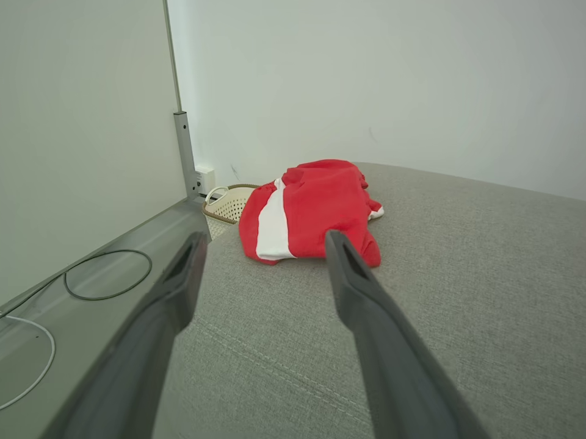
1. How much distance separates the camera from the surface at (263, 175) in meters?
0.938
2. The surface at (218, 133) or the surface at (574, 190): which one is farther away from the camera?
surface at (218, 133)
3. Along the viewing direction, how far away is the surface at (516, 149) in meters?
0.618
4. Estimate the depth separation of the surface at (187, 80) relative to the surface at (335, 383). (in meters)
0.736
